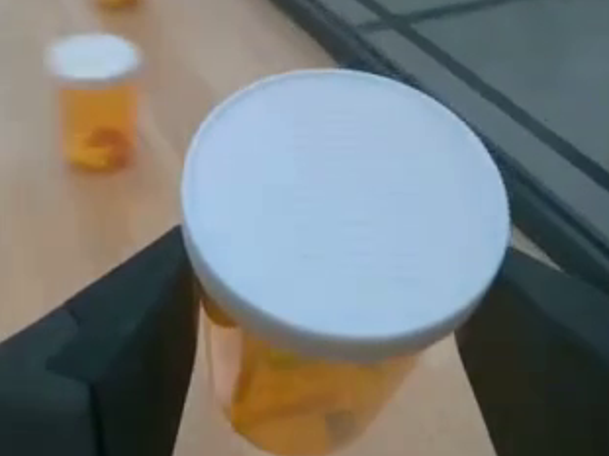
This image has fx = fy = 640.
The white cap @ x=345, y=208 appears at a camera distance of 8 centimeters.
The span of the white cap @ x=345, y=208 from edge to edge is 4 centimeters.
